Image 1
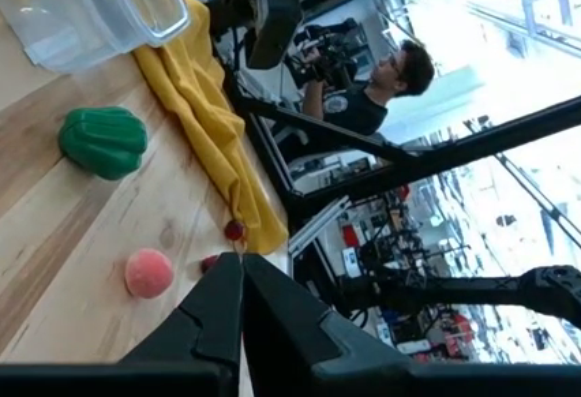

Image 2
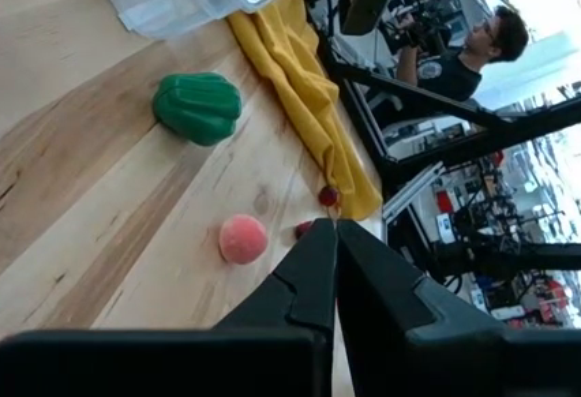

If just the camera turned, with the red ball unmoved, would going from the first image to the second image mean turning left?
yes
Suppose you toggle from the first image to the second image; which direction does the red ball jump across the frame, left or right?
right
